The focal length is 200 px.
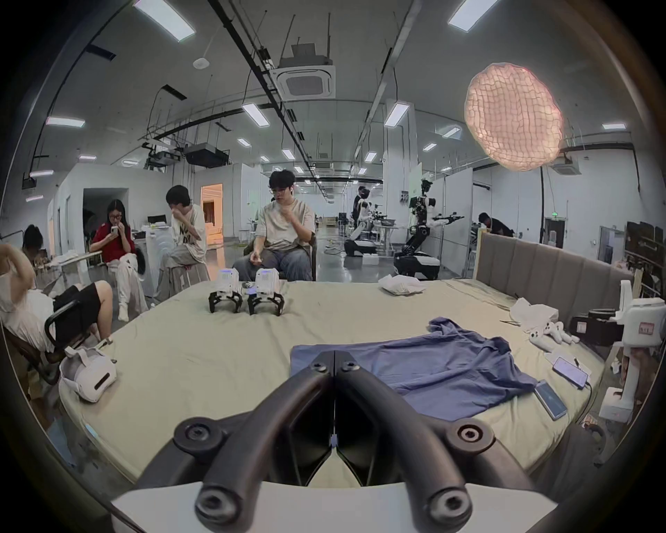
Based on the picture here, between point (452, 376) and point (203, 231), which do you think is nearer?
point (452, 376)

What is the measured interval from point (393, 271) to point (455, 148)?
6.90 metres

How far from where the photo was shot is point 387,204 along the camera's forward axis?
18.915 feet

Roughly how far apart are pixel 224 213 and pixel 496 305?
779.0 cm

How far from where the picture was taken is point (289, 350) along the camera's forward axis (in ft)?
1.82

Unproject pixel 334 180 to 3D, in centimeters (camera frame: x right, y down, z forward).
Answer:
(4.7, -340.2, 724.0)

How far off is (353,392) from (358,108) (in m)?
7.60

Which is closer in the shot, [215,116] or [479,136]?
[479,136]

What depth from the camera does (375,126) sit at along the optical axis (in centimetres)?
570.1

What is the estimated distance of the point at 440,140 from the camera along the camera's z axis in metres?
5.82

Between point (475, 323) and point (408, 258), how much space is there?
7.127 ft

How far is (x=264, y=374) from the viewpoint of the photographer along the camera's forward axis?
44.6 centimetres

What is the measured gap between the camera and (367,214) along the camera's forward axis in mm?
4221

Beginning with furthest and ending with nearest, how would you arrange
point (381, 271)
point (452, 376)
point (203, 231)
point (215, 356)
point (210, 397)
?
point (381, 271) > point (203, 231) > point (215, 356) > point (452, 376) > point (210, 397)

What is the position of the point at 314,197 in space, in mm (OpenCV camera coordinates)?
(-749, -2751, 7466)

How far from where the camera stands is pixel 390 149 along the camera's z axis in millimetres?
5470

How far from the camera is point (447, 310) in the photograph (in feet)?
2.62

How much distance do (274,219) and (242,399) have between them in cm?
140.0

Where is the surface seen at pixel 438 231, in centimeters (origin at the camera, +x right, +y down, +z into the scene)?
(212.2, -71.6, 358.4)

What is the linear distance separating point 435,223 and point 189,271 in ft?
10.12

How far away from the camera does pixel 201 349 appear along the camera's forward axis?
19.91 inches

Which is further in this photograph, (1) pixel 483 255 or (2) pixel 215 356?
(1) pixel 483 255

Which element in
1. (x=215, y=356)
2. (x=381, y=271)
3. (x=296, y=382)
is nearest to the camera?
(x=296, y=382)
